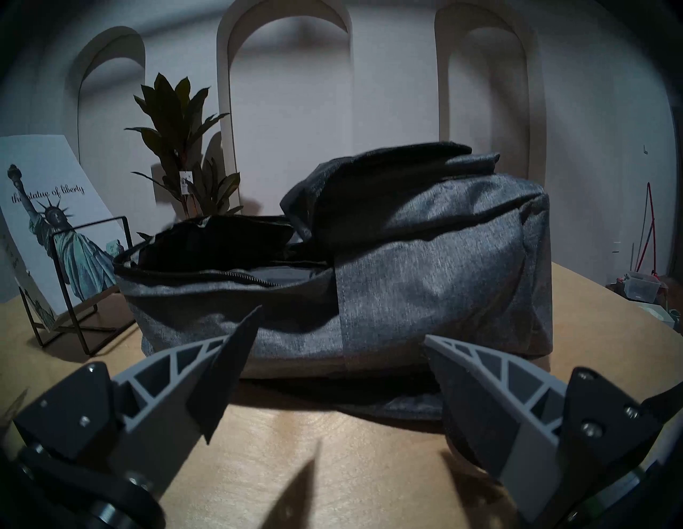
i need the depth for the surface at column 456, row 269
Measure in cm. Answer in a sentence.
Looking through the camera, the surface at column 456, row 269 is about 16.8 cm away.
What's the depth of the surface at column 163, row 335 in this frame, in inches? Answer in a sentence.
The surface at column 163, row 335 appears at a camera distance of 7.1 in.
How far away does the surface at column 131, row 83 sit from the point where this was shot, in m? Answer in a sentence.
Seen from the camera, the surface at column 131, row 83 lies at a depth of 1.450 m.
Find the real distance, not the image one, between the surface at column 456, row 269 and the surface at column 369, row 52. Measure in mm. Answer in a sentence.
The vector from the surface at column 456, row 269 to the surface at column 369, row 52 has a length of 1694 mm.
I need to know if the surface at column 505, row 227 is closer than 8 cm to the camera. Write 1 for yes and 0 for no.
0
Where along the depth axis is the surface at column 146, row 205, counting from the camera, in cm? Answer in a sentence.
In camera coordinates, the surface at column 146, row 205 has a depth of 170.1 cm.
